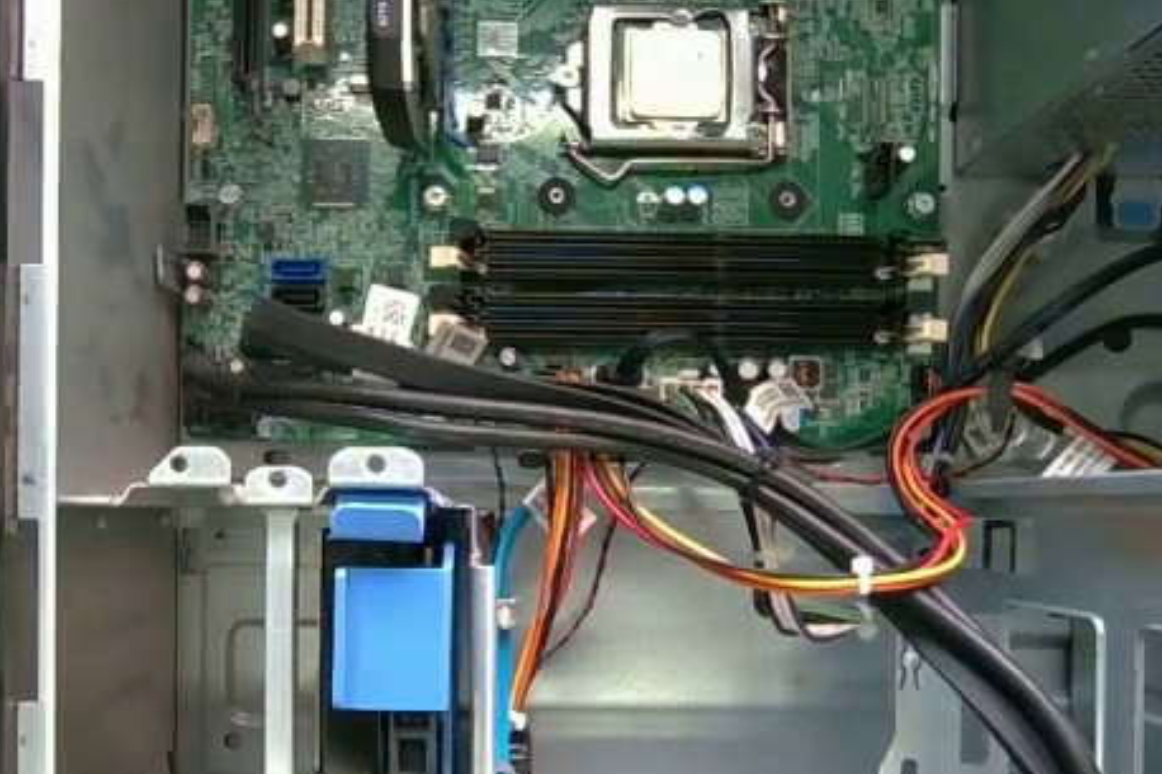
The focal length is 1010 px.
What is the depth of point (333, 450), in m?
0.33
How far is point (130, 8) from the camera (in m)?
0.28
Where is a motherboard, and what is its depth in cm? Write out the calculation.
Pixel: (506, 133)
Edge pixels: (183, 172), (937, 172)
Size in the image = 937 - 183 = 754 px
Real size ≈ 24.5 cm
Distance from the camera = focal length · real size / size in the image = 1010 · 24.5 / 754 = 32.8 cm
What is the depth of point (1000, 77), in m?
0.31
